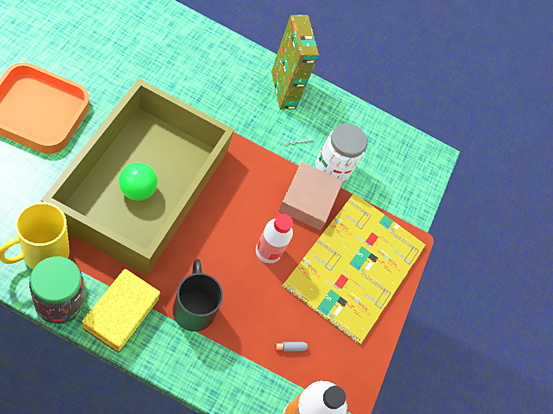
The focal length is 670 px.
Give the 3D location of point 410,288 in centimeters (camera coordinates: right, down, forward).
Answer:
(24.8, 15.1, 123.9)

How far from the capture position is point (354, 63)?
2.552m

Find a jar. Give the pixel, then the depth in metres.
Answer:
(57, 290), 0.986 metres

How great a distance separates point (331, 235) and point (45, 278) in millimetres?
513

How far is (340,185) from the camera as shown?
126.6 cm

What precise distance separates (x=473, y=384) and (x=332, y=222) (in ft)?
3.513

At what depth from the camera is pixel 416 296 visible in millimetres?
2148

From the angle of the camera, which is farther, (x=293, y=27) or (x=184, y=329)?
(x=293, y=27)

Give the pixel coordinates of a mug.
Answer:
[39, 230]

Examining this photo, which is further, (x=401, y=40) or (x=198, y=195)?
(x=401, y=40)

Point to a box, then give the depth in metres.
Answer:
[311,196], 1.240 metres

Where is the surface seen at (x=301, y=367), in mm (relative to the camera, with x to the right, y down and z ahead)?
(43, 270, 1123)

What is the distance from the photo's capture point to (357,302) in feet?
3.908

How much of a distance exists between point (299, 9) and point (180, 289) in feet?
5.929

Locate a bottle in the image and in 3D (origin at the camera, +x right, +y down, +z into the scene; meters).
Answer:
(319, 400), at (0.060, 0.274, 0.946)

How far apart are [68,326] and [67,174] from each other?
0.248 m

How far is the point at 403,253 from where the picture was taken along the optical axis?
4.133 feet

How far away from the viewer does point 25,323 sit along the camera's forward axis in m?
1.837

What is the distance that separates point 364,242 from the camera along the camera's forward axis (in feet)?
4.105

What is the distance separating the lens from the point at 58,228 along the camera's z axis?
3.631 ft
